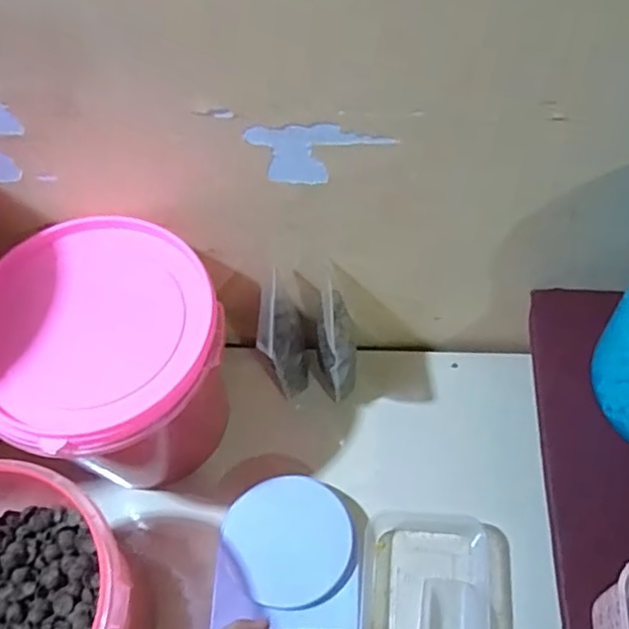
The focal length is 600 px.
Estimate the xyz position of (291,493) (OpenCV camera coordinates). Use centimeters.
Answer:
(-2.1, 18.0, 57.5)

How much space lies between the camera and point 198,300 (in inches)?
20.66

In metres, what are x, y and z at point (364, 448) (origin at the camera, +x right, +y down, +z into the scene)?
(0.056, 0.150, 0.642)

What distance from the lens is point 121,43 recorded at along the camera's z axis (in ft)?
1.441

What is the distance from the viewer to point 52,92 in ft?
1.551

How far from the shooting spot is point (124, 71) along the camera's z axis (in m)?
0.455

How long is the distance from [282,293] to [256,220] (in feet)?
0.269

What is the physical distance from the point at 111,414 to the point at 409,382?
0.348 m

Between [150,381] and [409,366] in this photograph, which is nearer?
[150,381]

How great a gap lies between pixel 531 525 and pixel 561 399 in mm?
139

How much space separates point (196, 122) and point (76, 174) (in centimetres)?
12.4

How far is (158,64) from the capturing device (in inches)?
17.96

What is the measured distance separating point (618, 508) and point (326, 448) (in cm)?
32.3

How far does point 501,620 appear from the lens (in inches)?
20.98

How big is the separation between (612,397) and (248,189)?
0.371m

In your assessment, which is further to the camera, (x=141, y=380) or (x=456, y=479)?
(x=456, y=479)

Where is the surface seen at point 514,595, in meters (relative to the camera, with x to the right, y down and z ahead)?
(0.198, 0.278, 0.545)

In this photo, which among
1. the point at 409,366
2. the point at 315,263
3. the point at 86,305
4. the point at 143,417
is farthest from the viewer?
the point at 409,366

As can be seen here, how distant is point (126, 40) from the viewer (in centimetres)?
43.9

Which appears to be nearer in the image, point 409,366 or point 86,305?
point 86,305

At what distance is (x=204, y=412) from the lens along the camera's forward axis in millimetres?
651

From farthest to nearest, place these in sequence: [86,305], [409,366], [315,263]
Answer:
1. [409,366]
2. [315,263]
3. [86,305]

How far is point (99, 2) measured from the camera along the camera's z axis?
16.45 inches
